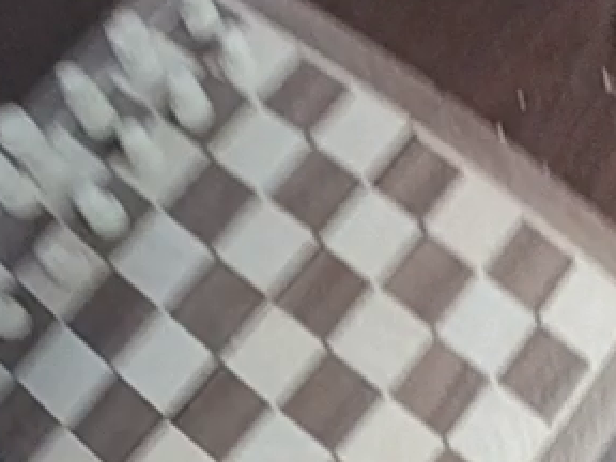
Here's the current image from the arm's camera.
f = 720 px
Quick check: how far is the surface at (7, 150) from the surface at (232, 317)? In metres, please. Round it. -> 0.11 metres
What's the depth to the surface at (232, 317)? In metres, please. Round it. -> 0.28 metres
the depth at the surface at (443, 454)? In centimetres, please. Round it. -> 26 centimetres
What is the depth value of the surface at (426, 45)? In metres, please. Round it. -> 0.34 metres
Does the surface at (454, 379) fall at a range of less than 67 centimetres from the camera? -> yes
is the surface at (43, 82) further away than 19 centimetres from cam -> yes
